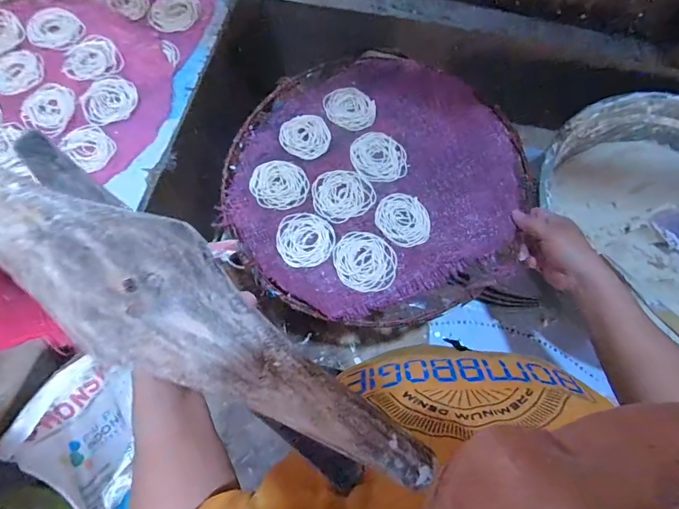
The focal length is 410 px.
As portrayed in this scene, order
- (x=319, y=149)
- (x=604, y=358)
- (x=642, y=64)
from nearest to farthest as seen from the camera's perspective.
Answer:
(x=604, y=358) < (x=319, y=149) < (x=642, y=64)

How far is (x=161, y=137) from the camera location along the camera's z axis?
0.533m

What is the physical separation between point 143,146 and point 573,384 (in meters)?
0.548

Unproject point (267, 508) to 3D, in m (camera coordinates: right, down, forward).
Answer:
(-0.045, 0.158, 0.256)

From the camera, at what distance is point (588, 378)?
61.7cm

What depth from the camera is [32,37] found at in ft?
1.912

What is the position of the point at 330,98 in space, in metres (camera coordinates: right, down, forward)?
(-0.011, -0.217, 0.567)

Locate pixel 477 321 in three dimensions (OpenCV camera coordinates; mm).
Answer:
(229, 111, 657)

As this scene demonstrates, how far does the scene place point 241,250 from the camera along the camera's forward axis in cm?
50.1

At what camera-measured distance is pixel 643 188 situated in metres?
0.646

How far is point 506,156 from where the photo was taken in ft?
1.707

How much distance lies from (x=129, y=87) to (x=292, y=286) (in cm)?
34.5

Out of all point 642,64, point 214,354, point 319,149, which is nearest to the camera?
point 214,354

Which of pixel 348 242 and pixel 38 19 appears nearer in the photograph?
pixel 348 242

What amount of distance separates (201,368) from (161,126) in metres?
0.444

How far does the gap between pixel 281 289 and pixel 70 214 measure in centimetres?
30.0

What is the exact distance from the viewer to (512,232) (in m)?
0.484

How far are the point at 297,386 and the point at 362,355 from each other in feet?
1.550

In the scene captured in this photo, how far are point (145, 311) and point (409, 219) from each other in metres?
0.370

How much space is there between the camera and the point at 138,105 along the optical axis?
1.779 feet

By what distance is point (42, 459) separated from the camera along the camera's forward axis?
119.7 centimetres

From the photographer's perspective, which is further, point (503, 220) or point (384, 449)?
point (503, 220)
